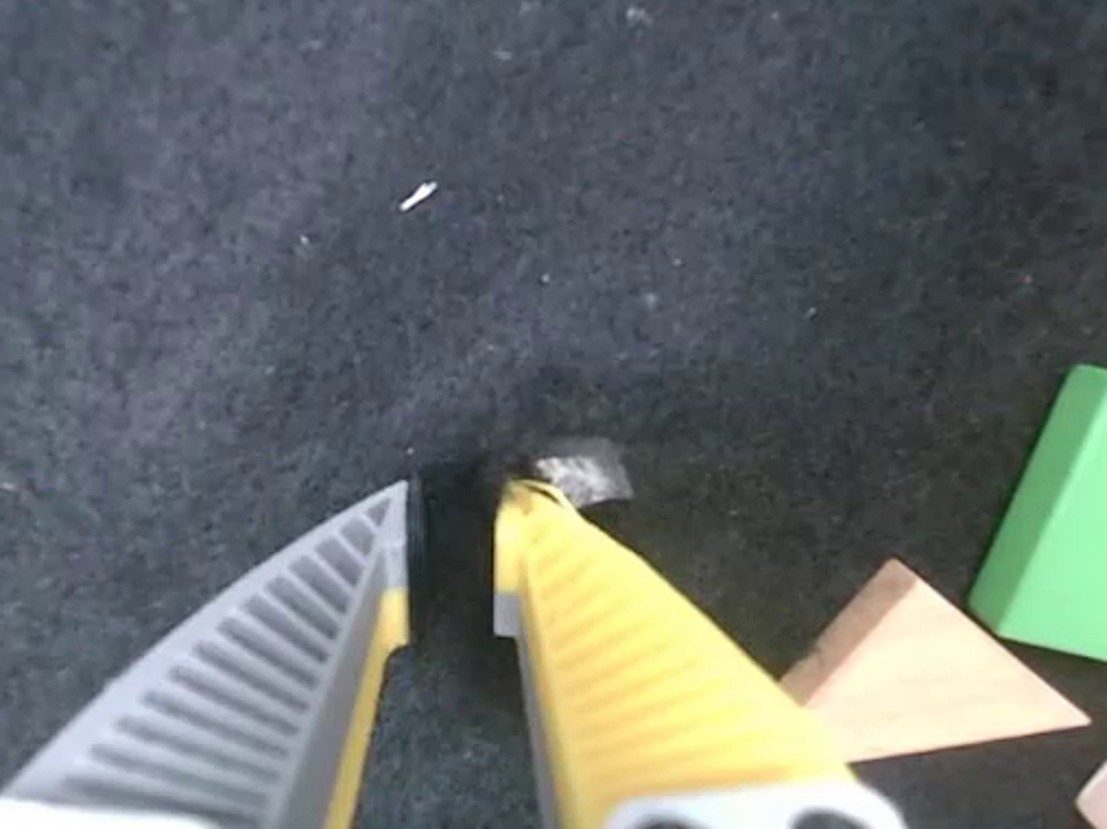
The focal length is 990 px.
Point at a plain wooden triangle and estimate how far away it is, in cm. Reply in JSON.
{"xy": [920, 664], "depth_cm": 12.7}
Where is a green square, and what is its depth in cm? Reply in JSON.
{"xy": [1101, 518], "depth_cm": 12.2}
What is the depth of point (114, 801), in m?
0.079
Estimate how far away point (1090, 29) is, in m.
0.114
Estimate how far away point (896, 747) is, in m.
0.131
